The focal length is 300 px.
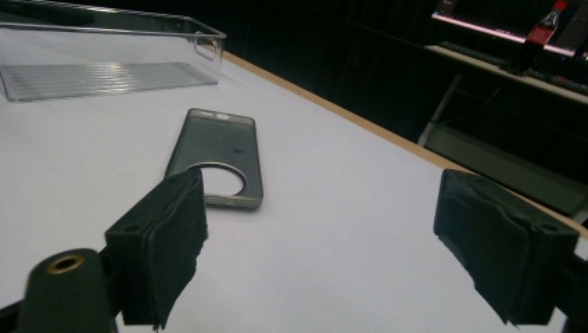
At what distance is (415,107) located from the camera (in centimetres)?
168.3

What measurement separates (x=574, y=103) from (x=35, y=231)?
4.029 ft

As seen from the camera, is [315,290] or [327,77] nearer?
[315,290]

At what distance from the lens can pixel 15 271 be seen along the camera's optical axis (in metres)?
0.161

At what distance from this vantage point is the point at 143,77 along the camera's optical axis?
41.6 centimetres

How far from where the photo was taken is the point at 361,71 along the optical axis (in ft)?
5.313

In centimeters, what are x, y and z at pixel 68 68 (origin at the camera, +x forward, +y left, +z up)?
(38.1, 28.6, 12.4)

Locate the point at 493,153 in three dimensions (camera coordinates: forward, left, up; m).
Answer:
(1.540, -1.026, 0.067)

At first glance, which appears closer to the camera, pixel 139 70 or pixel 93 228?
pixel 93 228

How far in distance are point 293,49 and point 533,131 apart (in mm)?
1359

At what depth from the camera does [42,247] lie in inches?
6.94

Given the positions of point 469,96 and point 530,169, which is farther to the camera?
point 469,96

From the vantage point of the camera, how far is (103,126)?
0.968 ft

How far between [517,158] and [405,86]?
2.190 feet

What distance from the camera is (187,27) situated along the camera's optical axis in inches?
18.53

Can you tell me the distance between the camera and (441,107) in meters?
1.570

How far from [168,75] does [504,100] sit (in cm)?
174.9

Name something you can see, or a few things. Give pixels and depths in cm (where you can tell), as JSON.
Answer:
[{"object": "tray", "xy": [104, 58]}, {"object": "red-capped bottle", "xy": [544, 27], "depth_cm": 102.2}, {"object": "case", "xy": [215, 158], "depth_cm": 29.3}]
